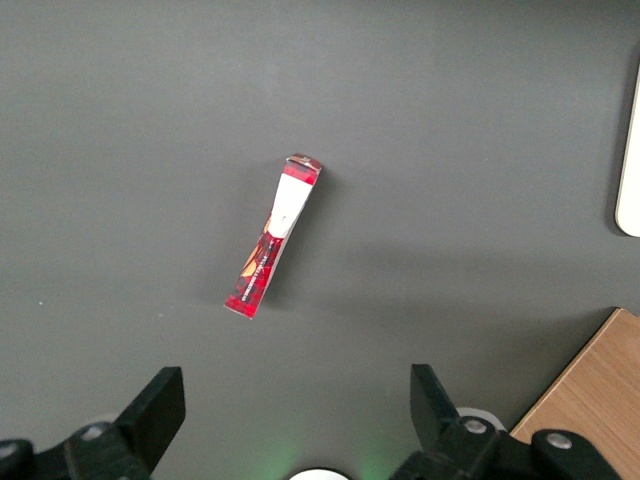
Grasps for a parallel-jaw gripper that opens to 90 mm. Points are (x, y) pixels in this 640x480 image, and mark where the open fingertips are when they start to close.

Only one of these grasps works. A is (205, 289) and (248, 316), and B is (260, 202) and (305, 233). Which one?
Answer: B

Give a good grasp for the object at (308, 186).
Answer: [[256, 229], [292, 246]]

